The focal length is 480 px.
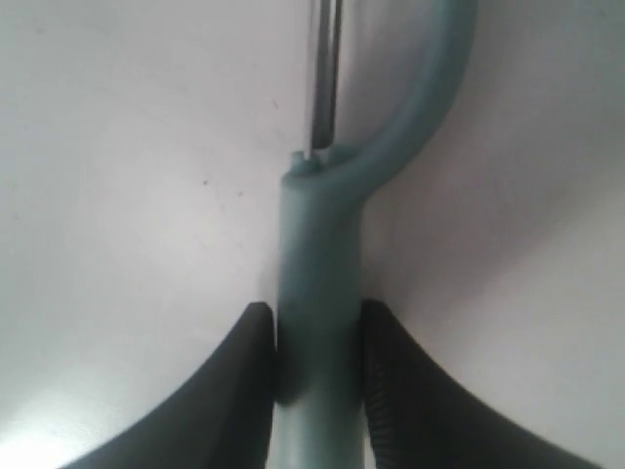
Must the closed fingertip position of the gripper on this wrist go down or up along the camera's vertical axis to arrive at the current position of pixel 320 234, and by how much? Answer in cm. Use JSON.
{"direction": "up", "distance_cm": 3.0}

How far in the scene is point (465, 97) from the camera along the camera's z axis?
0.100 meters

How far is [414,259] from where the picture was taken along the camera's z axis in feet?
0.377

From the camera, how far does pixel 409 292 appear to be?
0.119 metres

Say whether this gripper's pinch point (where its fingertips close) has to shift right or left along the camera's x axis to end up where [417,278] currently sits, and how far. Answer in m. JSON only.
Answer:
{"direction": "right", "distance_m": 0.024}

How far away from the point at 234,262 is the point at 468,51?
0.072 metres

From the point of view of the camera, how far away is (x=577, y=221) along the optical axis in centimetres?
10.7

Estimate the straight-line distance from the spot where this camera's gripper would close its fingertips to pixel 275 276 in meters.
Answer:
0.021

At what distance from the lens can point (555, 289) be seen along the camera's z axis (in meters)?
0.114

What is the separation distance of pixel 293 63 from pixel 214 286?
0.199 feet

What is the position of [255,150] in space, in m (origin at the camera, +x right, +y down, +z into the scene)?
(-0.013, -0.014, 0.109)

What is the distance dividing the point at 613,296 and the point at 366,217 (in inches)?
2.35

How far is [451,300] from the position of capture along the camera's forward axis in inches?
4.65

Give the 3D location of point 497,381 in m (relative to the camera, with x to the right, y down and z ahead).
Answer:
(0.048, 0.043, 0.125)

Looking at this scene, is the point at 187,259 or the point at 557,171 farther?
the point at 187,259

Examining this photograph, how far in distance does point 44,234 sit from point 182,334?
0.044 meters

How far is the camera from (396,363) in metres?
0.087

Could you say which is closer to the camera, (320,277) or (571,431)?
(320,277)

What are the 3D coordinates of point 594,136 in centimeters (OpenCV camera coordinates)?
(5.8, -1.6, 9.9)

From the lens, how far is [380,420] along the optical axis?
0.094 meters

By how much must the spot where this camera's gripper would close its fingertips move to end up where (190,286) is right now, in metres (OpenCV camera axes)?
(-0.033, -0.015, 0.007)

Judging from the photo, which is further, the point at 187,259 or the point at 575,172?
the point at 187,259

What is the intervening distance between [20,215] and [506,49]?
0.120m

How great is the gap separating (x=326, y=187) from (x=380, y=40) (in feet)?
0.102

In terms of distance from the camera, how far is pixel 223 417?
0.238ft
